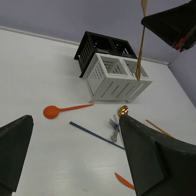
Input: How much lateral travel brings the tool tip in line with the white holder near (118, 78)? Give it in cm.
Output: Roughly 11.1 centimetres right.
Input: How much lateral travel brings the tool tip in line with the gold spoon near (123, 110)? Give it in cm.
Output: Roughly 14.9 centimetres right.
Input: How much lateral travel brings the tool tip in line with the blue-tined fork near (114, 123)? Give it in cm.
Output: Roughly 11.1 centimetres right.
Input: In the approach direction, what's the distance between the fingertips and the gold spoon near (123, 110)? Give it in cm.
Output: That'd be 24.0 centimetres.
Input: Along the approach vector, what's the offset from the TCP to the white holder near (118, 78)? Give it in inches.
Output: Still 10.3 inches.
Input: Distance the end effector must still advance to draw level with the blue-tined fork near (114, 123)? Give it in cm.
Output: About 19.0 centimetres, forward only.
